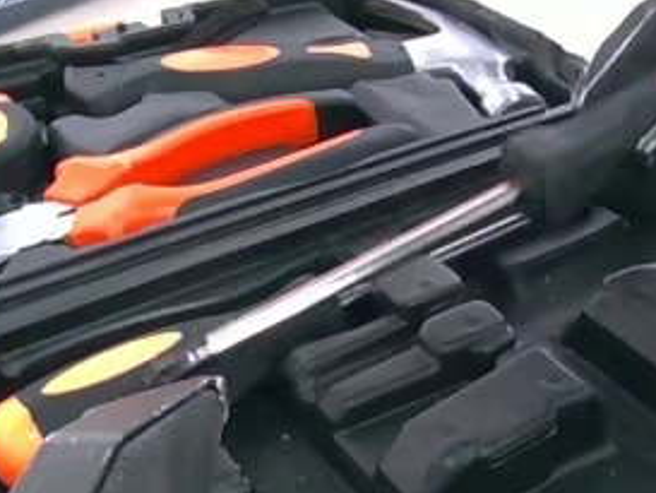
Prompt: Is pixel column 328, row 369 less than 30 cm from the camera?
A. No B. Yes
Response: B

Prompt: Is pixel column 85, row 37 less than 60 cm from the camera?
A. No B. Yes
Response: B

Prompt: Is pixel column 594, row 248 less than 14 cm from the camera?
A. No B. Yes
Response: A

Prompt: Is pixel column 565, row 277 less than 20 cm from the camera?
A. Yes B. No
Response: B

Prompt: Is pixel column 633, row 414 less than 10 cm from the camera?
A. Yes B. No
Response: B

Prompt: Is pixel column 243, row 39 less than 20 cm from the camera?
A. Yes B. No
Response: B

